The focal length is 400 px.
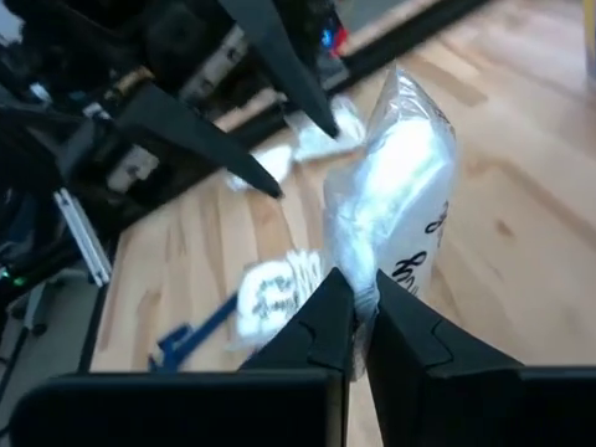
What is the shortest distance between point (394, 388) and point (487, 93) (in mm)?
444

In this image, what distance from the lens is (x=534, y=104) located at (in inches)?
15.16

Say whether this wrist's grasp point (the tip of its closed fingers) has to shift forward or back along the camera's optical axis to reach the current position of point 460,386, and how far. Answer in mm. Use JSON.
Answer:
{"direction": "back", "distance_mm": 60}

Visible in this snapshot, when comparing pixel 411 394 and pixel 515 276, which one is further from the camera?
pixel 515 276

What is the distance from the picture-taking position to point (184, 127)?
18.5 centimetres

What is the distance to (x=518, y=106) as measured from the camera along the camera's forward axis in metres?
0.396

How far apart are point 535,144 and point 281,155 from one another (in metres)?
0.295

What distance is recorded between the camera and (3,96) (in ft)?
1.784

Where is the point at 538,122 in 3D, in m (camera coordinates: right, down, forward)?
(0.229, -0.097, 0.368)

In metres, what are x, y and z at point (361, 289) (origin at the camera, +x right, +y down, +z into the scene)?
(0.015, 0.015, 0.091)

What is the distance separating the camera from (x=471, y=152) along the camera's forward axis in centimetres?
38.8

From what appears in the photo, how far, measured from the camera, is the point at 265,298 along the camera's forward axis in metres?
0.359

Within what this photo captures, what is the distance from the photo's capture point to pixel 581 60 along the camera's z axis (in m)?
0.393

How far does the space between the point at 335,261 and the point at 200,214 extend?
19.67 inches

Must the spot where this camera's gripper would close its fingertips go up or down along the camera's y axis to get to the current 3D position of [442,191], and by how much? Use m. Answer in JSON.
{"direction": "up", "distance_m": 0.027}

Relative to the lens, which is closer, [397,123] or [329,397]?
[329,397]

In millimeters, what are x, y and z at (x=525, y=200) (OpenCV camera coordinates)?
(188, -19, 319)

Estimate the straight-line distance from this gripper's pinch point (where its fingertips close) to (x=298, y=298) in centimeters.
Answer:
24.7

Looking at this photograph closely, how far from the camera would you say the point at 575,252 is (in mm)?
270

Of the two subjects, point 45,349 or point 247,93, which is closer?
point 247,93

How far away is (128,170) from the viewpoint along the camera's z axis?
0.218 m

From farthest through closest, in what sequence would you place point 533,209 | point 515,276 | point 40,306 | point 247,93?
point 40,306 → point 533,209 → point 515,276 → point 247,93

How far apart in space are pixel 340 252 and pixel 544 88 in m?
0.404

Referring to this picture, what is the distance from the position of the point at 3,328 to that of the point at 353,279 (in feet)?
9.980

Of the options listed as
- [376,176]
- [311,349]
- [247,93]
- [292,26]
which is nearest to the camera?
[311,349]

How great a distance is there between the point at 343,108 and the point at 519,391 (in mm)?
517

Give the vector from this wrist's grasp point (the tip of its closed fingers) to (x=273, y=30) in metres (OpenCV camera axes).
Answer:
(-0.028, -0.100, 0.064)
